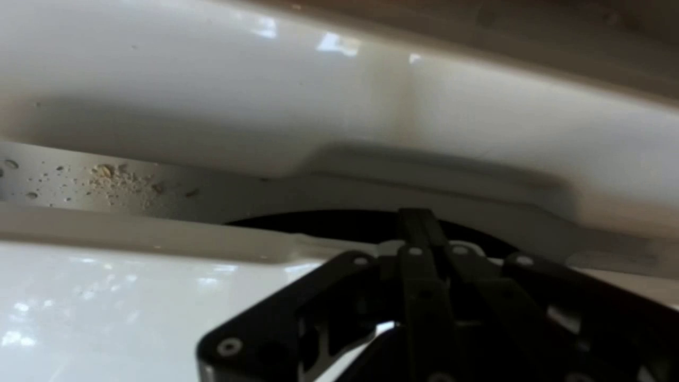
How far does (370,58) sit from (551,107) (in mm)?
86

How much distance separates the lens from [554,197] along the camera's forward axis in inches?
8.42

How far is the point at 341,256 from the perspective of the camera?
122mm

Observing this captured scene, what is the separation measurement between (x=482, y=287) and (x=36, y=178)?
19.0cm

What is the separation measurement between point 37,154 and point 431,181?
0.183m

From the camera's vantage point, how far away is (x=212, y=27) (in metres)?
0.140

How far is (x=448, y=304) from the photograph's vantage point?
9.4cm

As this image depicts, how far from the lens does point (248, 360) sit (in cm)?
8.3

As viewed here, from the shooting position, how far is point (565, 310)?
10.9cm

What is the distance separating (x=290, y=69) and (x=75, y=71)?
3.17 inches

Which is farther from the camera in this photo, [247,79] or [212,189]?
[212,189]

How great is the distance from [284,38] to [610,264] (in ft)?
0.807

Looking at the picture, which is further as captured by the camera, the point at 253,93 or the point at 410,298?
the point at 253,93

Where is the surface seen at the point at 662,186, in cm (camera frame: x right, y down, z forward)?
(17.2, -0.3, 20.9)

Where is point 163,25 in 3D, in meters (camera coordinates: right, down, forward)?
(-0.063, -0.059, 0.139)

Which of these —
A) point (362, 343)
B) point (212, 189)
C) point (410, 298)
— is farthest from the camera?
point (212, 189)

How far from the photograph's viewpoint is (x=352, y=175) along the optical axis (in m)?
0.200

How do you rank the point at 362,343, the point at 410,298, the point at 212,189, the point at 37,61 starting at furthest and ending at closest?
the point at 212,189, the point at 37,61, the point at 362,343, the point at 410,298

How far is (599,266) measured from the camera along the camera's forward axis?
252mm

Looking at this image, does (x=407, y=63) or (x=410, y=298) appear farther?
(x=407, y=63)

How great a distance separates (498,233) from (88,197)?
215 mm

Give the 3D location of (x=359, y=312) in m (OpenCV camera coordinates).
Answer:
(0.006, 0.038, 0.123)

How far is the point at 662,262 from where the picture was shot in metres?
0.253
